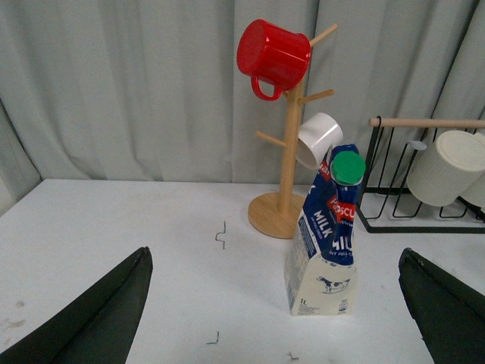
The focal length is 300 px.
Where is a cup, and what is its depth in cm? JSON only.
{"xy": [273, 54], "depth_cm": 35.3}
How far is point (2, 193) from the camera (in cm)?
54.4
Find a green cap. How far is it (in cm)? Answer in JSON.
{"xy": [347, 167], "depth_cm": 27.8}
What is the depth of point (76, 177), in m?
0.640
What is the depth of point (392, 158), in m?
0.566
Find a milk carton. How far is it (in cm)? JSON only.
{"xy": [320, 272], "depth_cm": 31.8}
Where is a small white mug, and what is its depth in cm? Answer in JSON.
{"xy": [452, 163], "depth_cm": 41.3}
